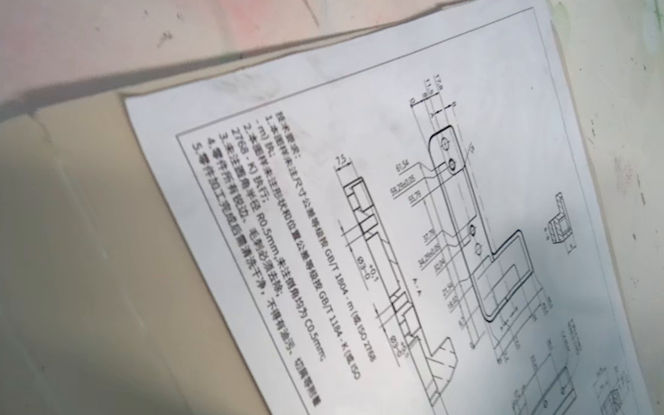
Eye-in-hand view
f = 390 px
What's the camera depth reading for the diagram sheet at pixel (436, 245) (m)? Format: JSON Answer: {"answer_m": 0.145}
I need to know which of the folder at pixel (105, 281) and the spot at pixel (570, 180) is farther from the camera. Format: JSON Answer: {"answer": "spot at pixel (570, 180)"}
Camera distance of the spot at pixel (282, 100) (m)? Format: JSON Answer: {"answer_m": 0.113}
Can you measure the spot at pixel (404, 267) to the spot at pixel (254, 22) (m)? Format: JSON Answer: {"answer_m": 0.081}
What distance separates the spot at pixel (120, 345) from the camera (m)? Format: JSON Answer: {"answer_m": 0.073}
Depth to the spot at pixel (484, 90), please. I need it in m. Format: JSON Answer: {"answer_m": 0.185}
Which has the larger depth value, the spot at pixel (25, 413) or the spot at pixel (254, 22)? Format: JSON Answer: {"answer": "spot at pixel (254, 22)"}
